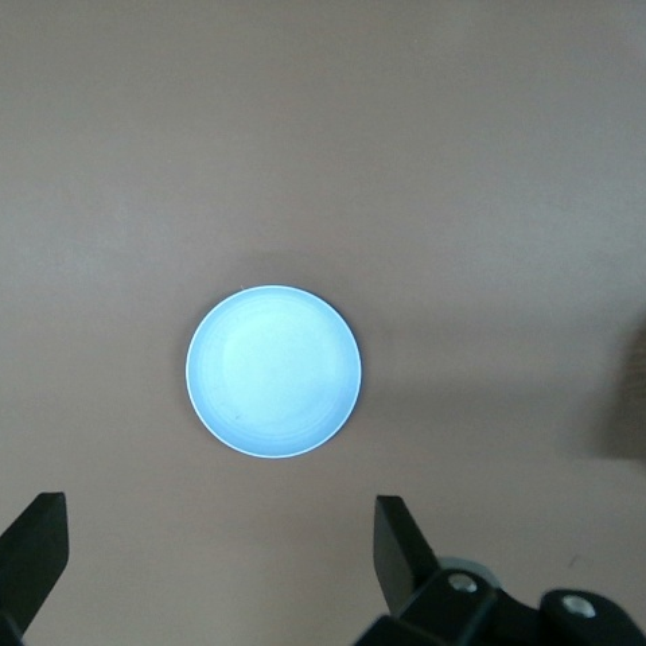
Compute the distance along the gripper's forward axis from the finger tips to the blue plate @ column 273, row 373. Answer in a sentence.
The forward distance from the fingertips along the gripper's axis to the blue plate @ column 273, row 373 is 44.5 cm.
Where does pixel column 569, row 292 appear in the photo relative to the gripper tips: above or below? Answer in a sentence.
In the photo, pixel column 569, row 292 is above the gripper tips.
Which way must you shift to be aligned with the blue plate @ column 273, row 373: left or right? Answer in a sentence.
The side of the gripper that the blue plate @ column 273, row 373 is on is the right.
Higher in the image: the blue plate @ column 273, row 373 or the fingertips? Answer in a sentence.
In the image, the blue plate @ column 273, row 373 appears higher than the fingertips.
